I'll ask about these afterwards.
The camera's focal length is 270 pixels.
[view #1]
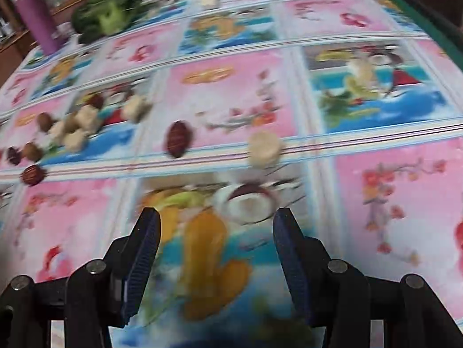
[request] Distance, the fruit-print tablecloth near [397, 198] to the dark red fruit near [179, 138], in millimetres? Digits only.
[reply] 163
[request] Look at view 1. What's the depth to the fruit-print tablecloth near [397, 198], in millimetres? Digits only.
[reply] 142
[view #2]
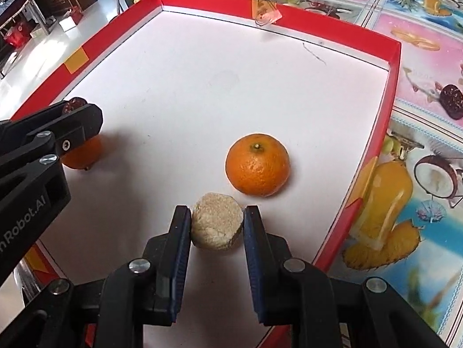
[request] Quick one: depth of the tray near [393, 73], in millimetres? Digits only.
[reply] 155
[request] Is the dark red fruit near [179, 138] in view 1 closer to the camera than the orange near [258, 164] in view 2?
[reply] no
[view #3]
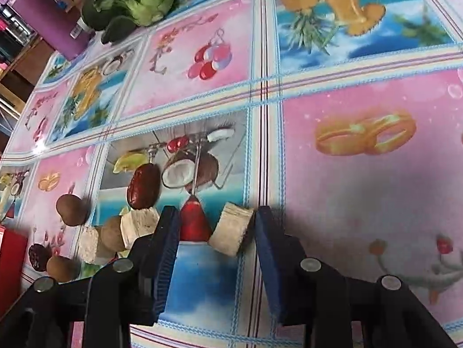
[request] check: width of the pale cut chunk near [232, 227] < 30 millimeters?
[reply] yes
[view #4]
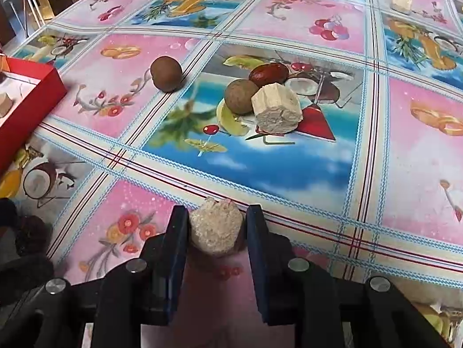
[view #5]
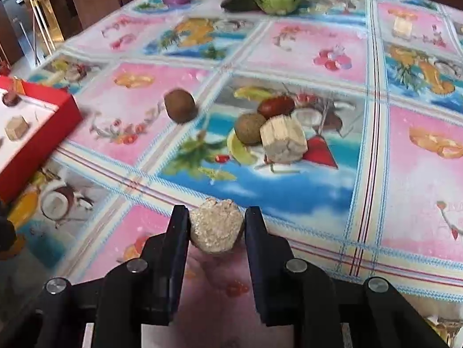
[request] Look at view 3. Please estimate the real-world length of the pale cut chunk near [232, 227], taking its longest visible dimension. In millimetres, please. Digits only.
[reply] 23
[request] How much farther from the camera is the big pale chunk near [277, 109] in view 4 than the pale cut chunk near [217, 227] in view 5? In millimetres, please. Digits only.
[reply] 31
